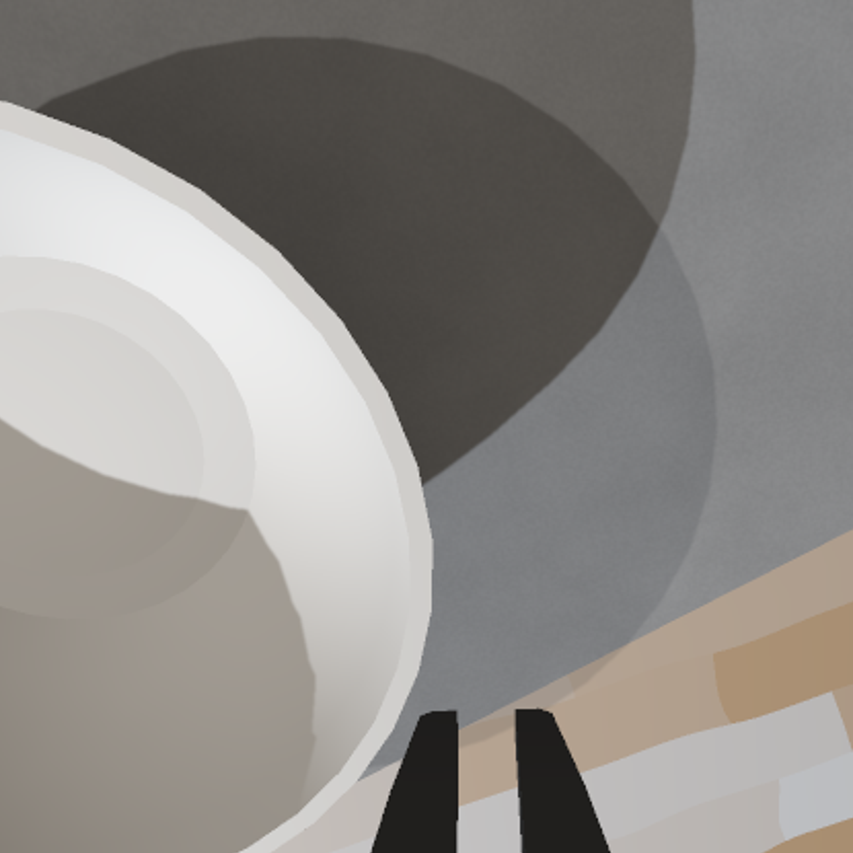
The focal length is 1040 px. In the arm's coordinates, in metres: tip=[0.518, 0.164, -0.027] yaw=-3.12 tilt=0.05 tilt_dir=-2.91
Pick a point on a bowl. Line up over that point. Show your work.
Bowl: pixel (83, 521)
Spot straight below the gripper: (461, 458)
Offset right in the picture ≈ -0.065 m
Offset up in the picture ≈ -0.007 m
Picture right, in the arm's axes = (cos(yaw), sin(yaw)) = (cos(-3.12), sin(-3.12)) = (-1.000, -0.022)
Picture up, in the arm's axes = (-sin(yaw), cos(yaw)) = (0.022, -1.000)
Move = offset right · picture right + offset up · picture up = -0.065 · (-1.000, -0.022) + (-0.007) · (0.022, -1.000) = (0.065, 0.008) m
Goal = tip + move = (0.518, 0.164) + (0.065, 0.008) = (0.583, 0.172) m
Distance to move = √(0.065² + 0.008²) = 0.065 m
Already lined up (within 0.02 m)? 0.065 ≥ 0.02, so no
